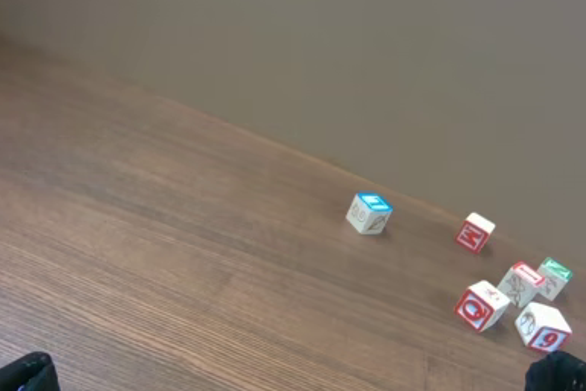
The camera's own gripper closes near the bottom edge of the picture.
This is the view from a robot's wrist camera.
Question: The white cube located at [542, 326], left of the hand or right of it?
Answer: right

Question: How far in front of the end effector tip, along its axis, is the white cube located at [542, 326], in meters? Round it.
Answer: 0.26

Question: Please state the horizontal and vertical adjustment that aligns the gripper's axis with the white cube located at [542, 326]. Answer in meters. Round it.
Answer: right by 0.21, down by 0.21

